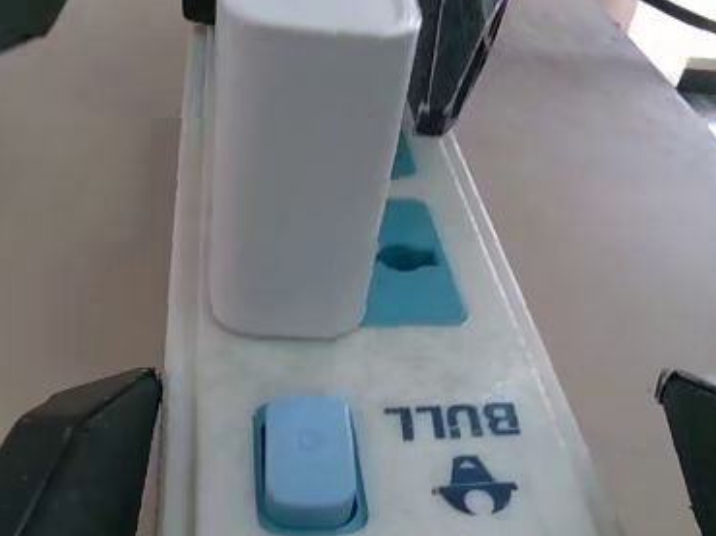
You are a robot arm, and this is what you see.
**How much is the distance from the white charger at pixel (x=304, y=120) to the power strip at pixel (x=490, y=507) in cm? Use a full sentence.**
The power strip at pixel (x=490, y=507) lies at a distance from the white charger at pixel (x=304, y=120) of about 5.2 centimetres.

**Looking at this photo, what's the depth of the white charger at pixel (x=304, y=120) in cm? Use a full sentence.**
The camera is separated from the white charger at pixel (x=304, y=120) by 9.2 centimetres.

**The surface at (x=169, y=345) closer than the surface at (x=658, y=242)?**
Yes

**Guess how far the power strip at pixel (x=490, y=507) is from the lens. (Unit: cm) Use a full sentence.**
The power strip at pixel (x=490, y=507) has a depth from the camera of 9.2 centimetres.

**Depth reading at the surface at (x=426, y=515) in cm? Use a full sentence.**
The distance between the lens and the surface at (x=426, y=515) is 9.0 centimetres.

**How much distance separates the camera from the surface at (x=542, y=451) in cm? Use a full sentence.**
Relative to the camera, the surface at (x=542, y=451) sits at a depth of 10.0 centimetres.

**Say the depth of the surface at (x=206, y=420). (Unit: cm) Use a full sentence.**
The photo places the surface at (x=206, y=420) at a depth of 10.0 centimetres.

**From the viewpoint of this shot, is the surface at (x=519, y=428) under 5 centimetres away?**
No

